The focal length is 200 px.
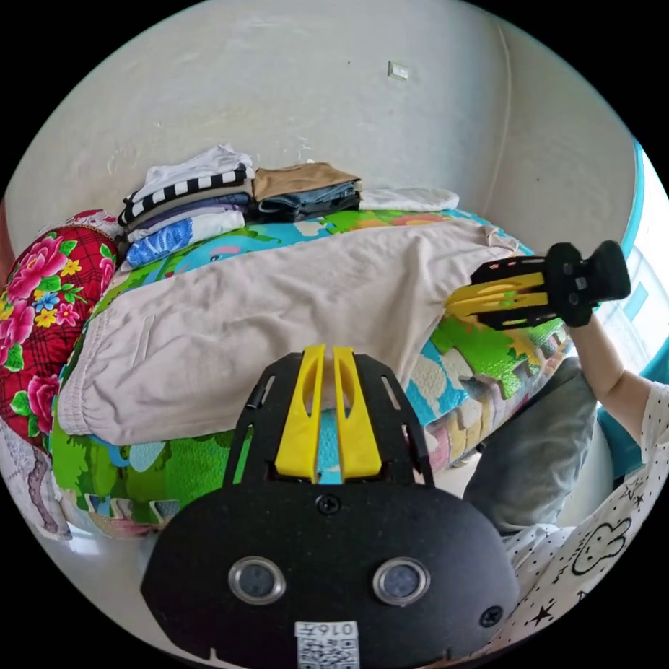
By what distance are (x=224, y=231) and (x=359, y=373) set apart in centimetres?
66.6

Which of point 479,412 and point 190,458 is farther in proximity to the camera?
point 479,412

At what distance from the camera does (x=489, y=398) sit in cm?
23.4

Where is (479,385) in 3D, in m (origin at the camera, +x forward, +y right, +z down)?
(0.239, 0.205, 0.069)

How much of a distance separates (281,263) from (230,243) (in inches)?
9.69

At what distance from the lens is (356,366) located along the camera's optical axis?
0.10m

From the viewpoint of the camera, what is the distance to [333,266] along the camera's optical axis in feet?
1.25

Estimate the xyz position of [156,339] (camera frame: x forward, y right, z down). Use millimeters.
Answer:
(243, -276, 5)

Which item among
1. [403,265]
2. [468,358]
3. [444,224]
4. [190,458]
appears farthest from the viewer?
[444,224]

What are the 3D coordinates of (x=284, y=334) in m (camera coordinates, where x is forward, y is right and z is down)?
(0.251, -0.063, 0.000)

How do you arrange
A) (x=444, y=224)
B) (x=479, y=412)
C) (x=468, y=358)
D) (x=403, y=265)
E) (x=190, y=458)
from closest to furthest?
(x=190, y=458)
(x=479, y=412)
(x=468, y=358)
(x=403, y=265)
(x=444, y=224)

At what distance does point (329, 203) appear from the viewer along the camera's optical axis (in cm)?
61.5

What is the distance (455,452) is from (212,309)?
42.0 centimetres

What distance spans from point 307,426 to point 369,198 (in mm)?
861

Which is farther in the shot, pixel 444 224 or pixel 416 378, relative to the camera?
pixel 444 224

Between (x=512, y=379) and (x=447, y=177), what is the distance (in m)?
1.43

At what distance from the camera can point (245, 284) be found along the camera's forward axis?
1.097ft

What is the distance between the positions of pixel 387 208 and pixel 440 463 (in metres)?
0.80

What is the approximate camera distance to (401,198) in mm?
733

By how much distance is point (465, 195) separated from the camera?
112.3 centimetres

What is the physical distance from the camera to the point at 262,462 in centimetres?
5.8

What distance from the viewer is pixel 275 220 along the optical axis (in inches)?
22.86

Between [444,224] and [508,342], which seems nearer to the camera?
[508,342]
